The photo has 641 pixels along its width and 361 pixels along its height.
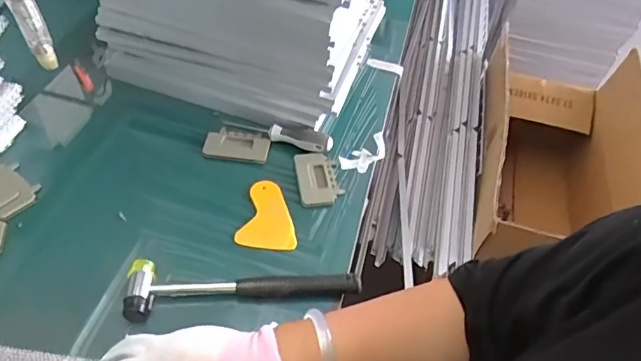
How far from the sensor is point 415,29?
46.97 inches

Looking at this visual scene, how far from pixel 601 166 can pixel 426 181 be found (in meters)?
0.513

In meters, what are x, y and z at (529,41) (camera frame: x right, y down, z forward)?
(0.623, -0.414, 1.465)

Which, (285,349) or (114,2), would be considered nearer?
(285,349)

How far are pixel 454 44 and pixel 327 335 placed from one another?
961 mm

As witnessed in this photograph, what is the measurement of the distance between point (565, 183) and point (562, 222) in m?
0.112

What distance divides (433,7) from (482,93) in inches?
14.66

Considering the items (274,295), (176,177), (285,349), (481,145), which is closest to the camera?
(285,349)

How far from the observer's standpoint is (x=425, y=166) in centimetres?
90.2

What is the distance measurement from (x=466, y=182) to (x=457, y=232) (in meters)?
0.134

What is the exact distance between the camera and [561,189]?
1.162 meters

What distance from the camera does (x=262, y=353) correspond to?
41.3 centimetres

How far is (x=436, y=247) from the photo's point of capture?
79.2 cm

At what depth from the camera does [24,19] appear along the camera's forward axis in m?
0.263

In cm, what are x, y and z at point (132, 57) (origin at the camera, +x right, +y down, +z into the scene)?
(-26.8, -17.5, 69.8)

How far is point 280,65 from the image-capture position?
0.625 m

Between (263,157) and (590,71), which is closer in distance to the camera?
(263,157)

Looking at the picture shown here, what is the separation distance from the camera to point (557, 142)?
1.085m

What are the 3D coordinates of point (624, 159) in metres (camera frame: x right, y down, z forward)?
(0.686, -0.047, 1.109)

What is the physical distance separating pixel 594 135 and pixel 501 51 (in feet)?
0.896

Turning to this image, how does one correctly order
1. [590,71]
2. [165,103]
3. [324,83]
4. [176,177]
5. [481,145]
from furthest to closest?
[590,71], [481,145], [176,177], [165,103], [324,83]

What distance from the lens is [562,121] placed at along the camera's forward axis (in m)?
1.062

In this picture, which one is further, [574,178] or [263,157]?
[574,178]
